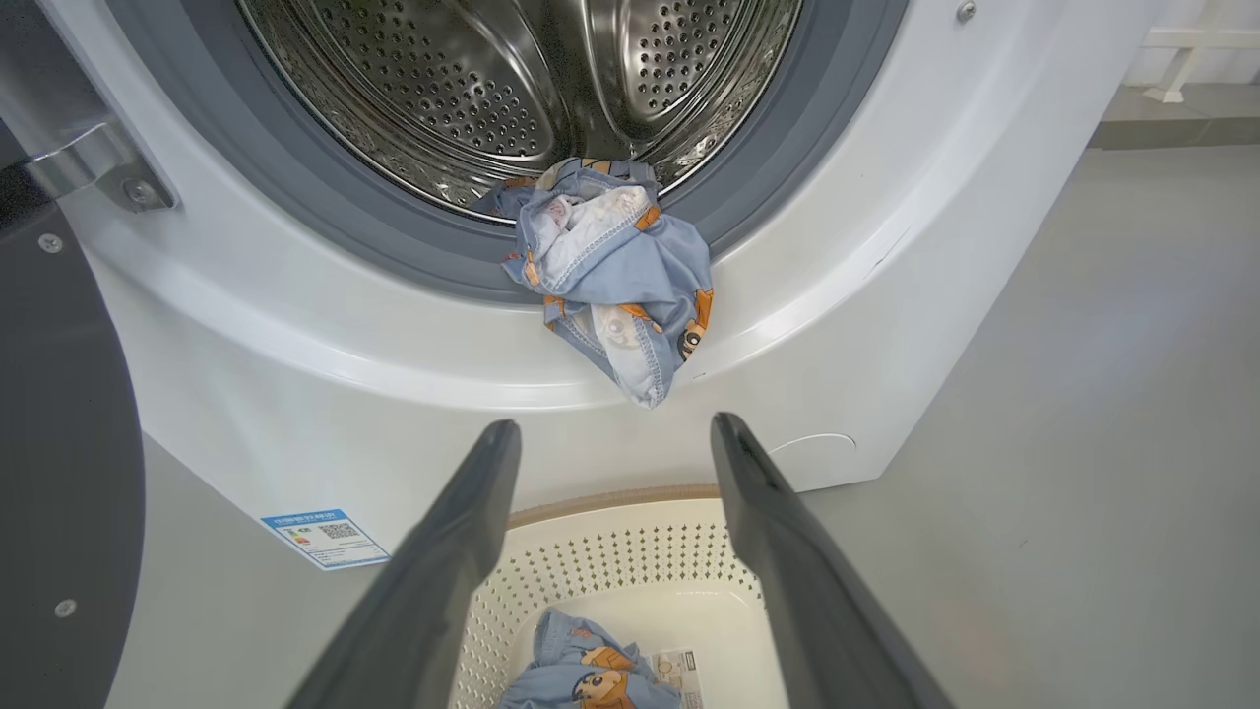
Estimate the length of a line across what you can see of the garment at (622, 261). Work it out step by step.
True span ≈ 9.5 cm
Edges: (544, 320), (679, 219)
Span in the image = √((679 - 544)² + (320 - 219)²) = 169 px
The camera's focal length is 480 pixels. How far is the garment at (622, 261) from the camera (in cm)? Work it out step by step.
Distance from the camera = focal length · true span / span in the image = 480 · 9.5 / 169 = 27.0 cm
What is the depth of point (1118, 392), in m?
0.575
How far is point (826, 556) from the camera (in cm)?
6.5
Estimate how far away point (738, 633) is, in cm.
41.2
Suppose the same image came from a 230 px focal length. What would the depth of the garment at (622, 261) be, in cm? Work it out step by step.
Distance from the camera = focal length · true span / span in the image = 230 · 9.5 / 169 = 12.9 cm
